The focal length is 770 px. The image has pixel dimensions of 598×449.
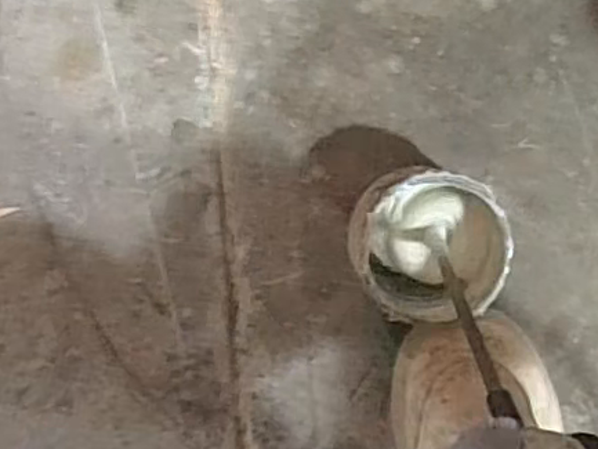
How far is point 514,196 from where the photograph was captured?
457 millimetres

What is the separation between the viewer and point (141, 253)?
1.467 feet

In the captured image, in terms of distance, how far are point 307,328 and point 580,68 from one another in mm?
227

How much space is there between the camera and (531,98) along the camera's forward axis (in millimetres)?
449

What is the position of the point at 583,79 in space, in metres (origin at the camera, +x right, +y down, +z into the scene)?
(0.173, -0.088, 0.448)

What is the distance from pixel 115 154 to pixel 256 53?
98mm

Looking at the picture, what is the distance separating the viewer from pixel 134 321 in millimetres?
454

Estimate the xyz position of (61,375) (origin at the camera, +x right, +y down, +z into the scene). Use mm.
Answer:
(-134, 84, 458)

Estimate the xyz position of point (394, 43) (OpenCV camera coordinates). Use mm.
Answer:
(56, -106, 441)

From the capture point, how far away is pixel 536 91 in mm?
449

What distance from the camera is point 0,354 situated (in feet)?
1.49

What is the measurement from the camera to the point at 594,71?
17.62 inches

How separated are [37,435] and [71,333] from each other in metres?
0.06

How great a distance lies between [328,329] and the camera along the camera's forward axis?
46.0 centimetres

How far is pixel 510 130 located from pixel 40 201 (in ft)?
0.90

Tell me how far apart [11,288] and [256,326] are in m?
0.14

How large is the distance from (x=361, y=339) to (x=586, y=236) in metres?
0.15

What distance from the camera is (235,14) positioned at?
43.5 centimetres
